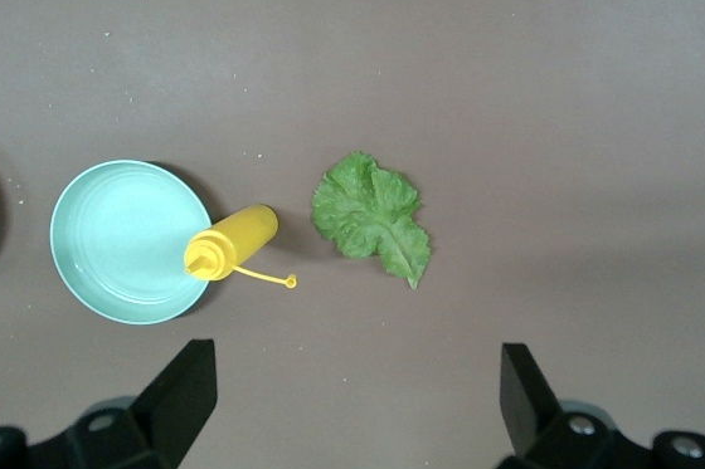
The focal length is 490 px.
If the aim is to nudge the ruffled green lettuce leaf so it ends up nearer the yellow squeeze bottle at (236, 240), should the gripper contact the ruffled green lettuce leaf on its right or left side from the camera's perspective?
right
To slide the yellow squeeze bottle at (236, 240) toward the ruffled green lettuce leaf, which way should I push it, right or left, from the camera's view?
right
